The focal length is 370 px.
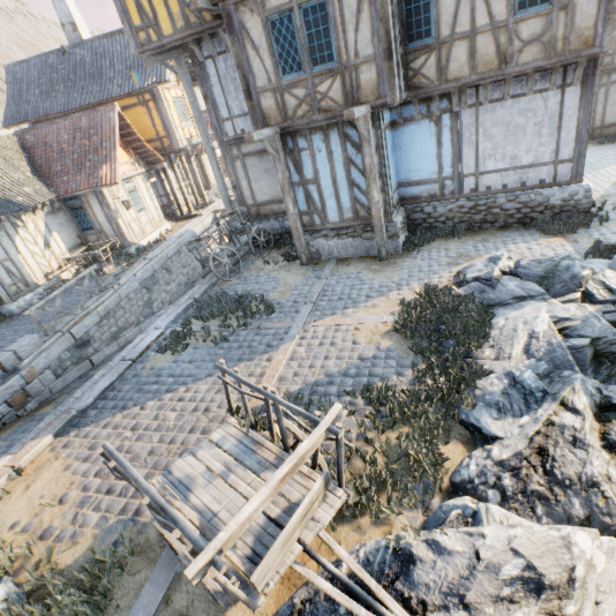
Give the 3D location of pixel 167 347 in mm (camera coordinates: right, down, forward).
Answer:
(-3517, 1015, 9418)

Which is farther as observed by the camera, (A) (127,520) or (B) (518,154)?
(B) (518,154)

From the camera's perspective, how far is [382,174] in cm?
1027

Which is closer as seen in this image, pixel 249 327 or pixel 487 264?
pixel 487 264

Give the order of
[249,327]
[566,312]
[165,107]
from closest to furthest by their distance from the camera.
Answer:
[566,312]
[249,327]
[165,107]

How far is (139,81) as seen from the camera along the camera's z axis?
13.7 meters

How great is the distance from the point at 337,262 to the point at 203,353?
17.1 ft

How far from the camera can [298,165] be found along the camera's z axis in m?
11.0

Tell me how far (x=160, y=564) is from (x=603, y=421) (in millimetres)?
5831

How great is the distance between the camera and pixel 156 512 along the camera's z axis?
11.0 ft

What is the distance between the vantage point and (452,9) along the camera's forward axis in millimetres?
8776

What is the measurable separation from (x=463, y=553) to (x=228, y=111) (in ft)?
45.3

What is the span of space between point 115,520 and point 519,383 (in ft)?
20.1

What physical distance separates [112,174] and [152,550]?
16.4 meters

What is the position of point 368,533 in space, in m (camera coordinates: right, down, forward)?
(0.72, 2.64, 4.22)

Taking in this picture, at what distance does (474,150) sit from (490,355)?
23.2 feet

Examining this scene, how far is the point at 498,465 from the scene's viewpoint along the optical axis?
13.9 feet

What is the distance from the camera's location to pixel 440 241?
1132 cm

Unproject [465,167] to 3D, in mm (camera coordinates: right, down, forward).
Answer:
(4655, -4116, 10844)

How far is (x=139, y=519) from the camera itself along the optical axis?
516 cm

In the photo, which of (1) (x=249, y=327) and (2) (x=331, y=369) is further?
(1) (x=249, y=327)

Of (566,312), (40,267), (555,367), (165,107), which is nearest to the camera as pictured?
(555,367)

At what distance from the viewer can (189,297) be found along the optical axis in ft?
38.3
